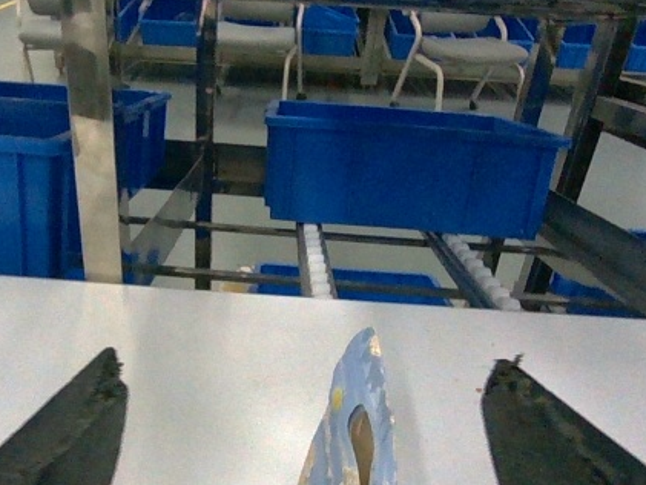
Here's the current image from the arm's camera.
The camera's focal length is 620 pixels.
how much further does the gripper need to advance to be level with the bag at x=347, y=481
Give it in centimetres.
10.1 centimetres
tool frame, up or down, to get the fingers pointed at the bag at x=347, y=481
down
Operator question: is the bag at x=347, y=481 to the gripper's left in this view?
no
